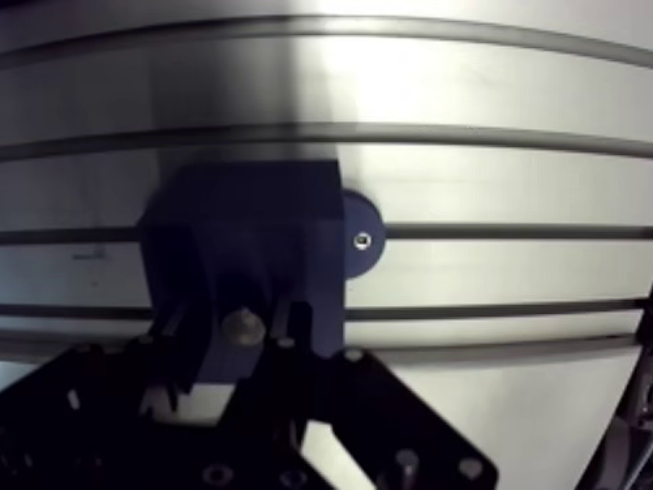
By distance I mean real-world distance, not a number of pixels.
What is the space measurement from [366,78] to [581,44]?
0.366 ft

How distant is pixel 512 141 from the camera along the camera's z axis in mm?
233

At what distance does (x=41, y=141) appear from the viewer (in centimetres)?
22.1

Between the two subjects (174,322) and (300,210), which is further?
(300,210)

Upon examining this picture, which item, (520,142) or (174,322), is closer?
(174,322)

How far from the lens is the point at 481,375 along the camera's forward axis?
279mm

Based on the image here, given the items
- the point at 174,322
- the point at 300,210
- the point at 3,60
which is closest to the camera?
the point at 174,322

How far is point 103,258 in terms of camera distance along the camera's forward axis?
0.252 meters

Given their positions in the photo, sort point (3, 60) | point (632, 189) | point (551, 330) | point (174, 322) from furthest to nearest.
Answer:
1. point (551, 330)
2. point (632, 189)
3. point (3, 60)
4. point (174, 322)

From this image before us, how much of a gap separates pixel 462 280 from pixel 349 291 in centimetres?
6.1

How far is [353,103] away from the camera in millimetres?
219

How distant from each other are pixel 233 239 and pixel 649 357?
288mm

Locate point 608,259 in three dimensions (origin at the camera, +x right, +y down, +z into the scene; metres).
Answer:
(0.163, 0.008, 0.258)

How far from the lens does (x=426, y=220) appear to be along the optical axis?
9.69 inches

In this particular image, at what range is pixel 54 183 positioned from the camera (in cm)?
23.1

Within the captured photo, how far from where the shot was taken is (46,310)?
0.272 m

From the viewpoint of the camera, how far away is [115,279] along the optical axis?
10.16 inches

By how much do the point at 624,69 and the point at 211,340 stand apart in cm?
23.3

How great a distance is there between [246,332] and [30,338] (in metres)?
0.192

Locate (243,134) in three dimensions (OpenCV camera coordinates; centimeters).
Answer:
(-3.9, -5.2, 23.0)

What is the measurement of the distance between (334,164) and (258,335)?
0.283 ft

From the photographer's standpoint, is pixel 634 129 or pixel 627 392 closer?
pixel 634 129

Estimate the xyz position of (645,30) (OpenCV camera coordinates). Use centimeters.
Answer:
(16.1, -11.0, 19.8)
